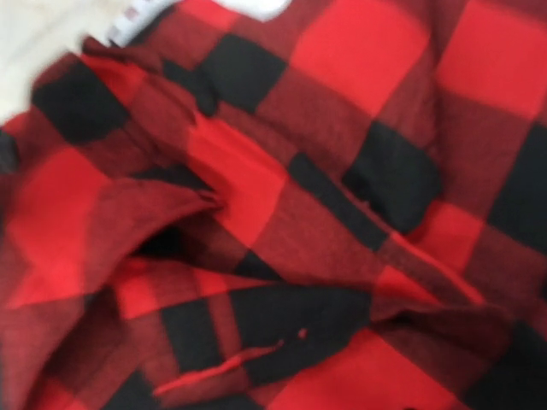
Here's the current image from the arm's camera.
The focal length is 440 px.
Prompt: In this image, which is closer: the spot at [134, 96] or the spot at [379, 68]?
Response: spot at [379, 68]

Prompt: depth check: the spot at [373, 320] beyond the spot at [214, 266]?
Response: no

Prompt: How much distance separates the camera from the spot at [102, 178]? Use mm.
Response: 132

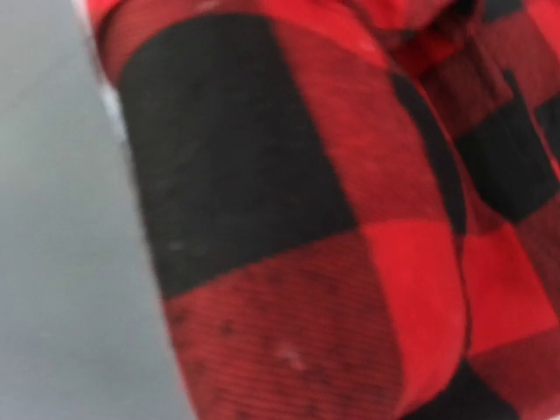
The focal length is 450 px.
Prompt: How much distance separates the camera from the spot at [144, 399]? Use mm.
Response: 238

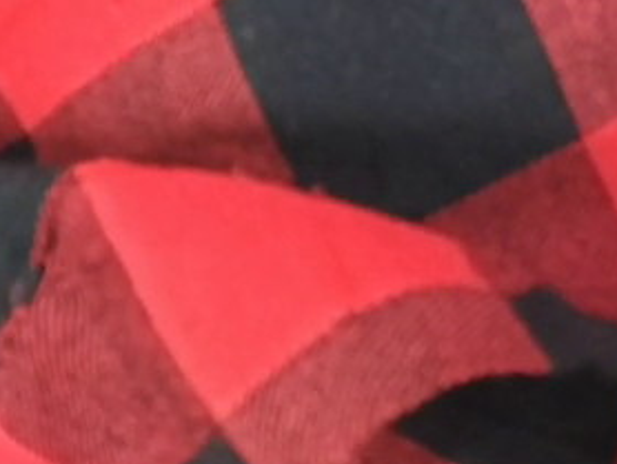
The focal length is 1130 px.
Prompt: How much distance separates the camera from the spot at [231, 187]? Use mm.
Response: 129

